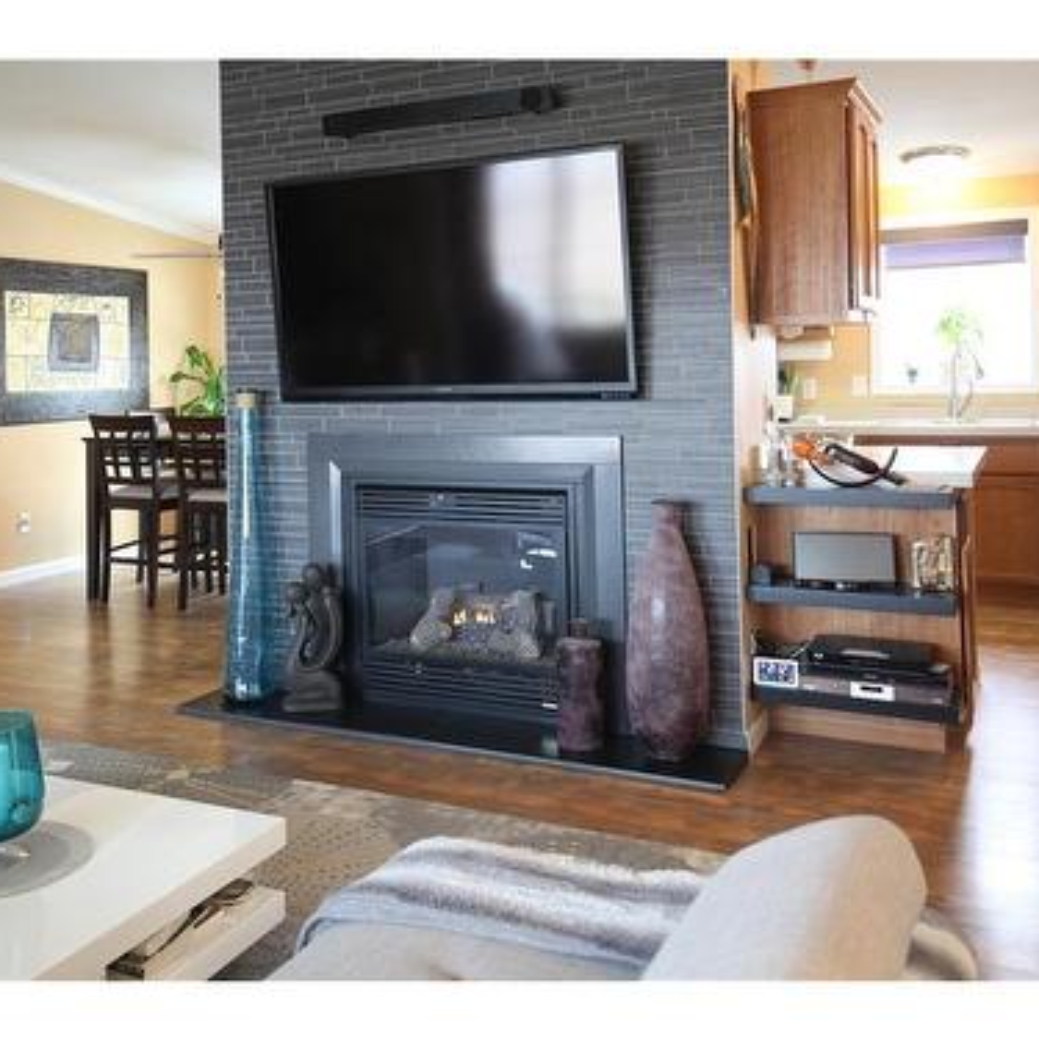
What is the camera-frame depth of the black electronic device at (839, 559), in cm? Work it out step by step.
Edge pixels: (792, 561), (898, 561)
Actual size across the line of sight ≈ 33.2 cm
Apparent size = 898 − 792 = 106 px
Focal length ≈ 1170 px
Distance from the camera = focal length × actual size / apparent size = 1170 × 33.2 / 106 = 366.5 cm
